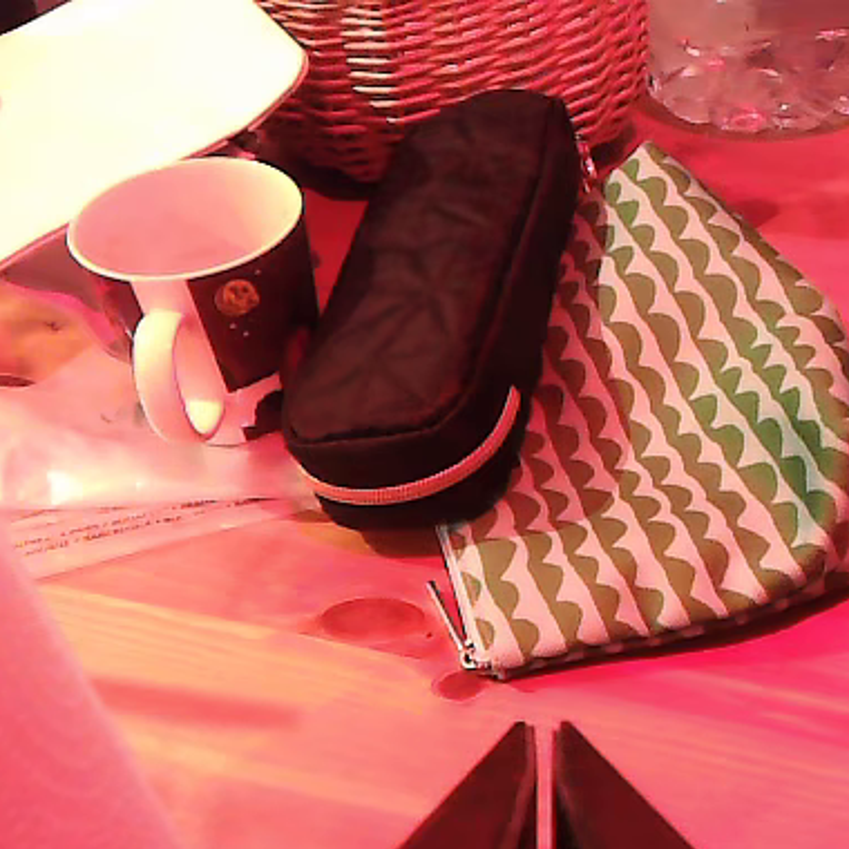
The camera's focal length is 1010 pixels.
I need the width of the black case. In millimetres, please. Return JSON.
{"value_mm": 80}

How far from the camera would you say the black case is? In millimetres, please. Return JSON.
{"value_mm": 347}

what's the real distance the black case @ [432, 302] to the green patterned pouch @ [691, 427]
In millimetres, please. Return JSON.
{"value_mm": 100}

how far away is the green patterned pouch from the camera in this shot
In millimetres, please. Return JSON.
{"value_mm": 353}

